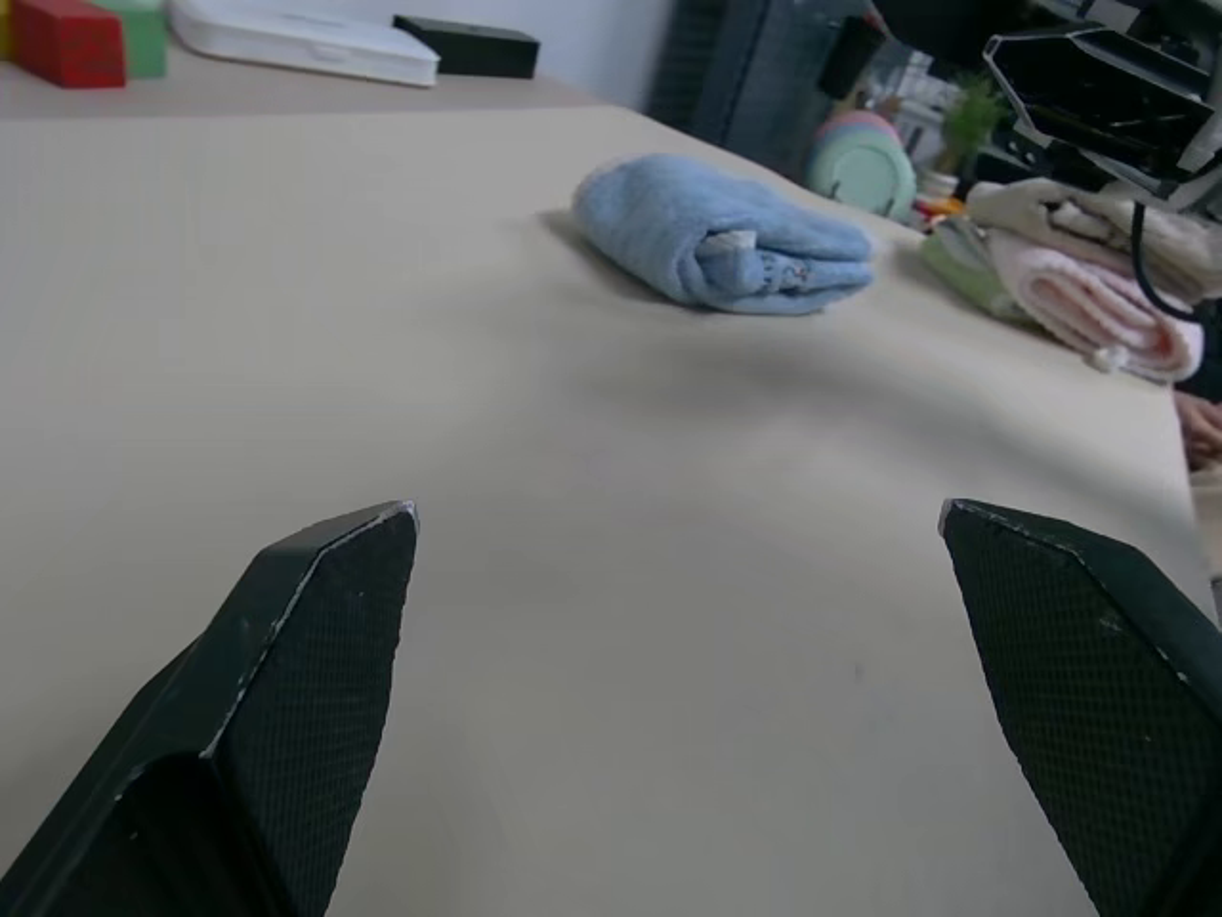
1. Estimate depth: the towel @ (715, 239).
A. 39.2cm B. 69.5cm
A
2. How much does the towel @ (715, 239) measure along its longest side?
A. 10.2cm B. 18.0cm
B
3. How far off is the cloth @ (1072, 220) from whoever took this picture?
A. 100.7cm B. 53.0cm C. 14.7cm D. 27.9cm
B
